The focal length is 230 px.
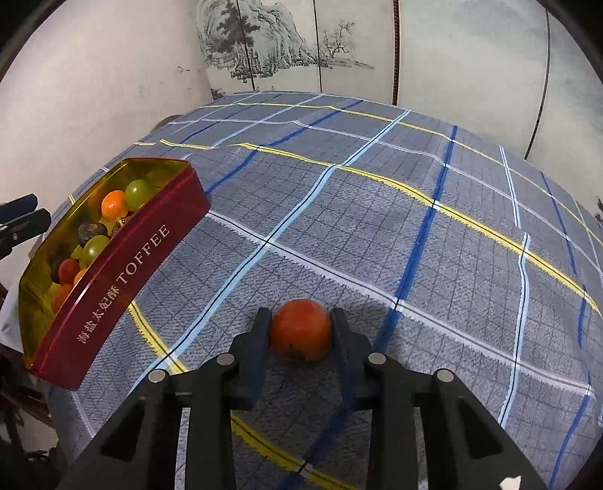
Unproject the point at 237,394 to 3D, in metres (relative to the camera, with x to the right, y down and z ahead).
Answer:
(-0.019, 0.043, 0.061)

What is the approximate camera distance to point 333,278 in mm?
149

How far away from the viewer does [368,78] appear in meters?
0.66

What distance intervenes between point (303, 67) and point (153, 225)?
1193 millimetres

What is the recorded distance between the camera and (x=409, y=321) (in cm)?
12.5

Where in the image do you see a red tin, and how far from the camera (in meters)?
(123,278), 0.139 meters

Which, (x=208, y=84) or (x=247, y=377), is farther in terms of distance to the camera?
(x=208, y=84)

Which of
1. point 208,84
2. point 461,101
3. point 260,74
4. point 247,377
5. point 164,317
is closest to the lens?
point 247,377

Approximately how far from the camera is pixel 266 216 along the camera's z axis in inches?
7.60

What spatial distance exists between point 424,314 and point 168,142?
49.1 cm

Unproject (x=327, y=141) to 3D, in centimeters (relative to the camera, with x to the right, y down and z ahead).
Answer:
(3.6, -15.0, 27.6)

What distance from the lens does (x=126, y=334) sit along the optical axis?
13.1 centimetres

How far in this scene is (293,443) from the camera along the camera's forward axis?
0.290 feet

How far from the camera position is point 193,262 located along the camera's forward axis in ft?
0.56

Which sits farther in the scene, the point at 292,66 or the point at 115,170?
the point at 292,66

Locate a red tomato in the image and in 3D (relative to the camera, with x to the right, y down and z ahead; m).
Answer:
(301,329), at (0.001, 0.033, 0.100)

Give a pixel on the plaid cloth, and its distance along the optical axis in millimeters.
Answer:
(415, 211), 181 millimeters

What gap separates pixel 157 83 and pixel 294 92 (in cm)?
139.1

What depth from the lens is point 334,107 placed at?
37.7 centimetres

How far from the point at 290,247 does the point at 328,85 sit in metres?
1.08
